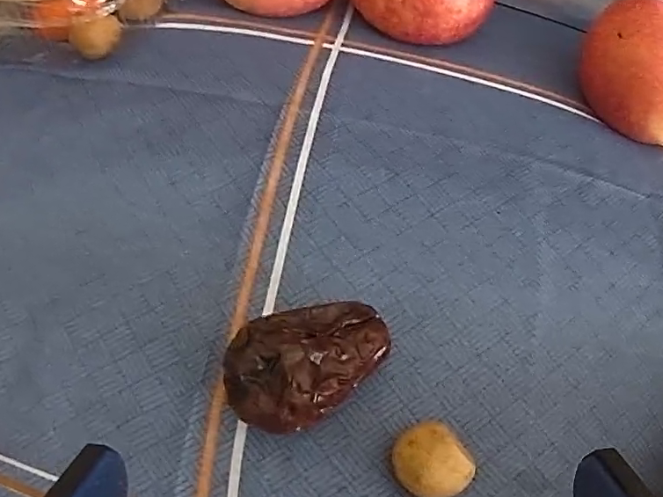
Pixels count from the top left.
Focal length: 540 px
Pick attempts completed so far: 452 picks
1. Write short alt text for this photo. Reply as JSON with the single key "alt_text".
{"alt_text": "A dark wrinkled date and a small tan fruit on a blue cloth with white and orange lines, with larger reddish fruits behind"}
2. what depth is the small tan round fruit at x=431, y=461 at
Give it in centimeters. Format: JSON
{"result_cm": 15.7}
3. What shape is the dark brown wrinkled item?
It is a rough oval, longer than it is wide.
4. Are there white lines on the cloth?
Yes, there are.
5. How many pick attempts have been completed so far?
452 picks
